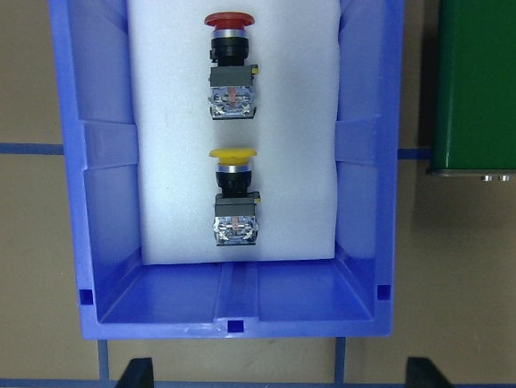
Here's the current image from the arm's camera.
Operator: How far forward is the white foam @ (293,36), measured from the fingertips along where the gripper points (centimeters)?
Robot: 19.9 cm.
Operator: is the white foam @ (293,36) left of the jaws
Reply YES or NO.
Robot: NO.
